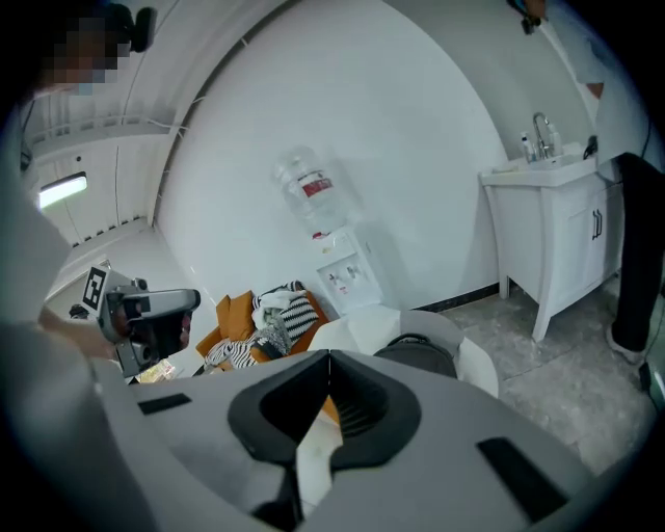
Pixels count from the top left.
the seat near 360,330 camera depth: 0.66 m
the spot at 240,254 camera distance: 1.36 m
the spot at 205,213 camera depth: 1.30 m
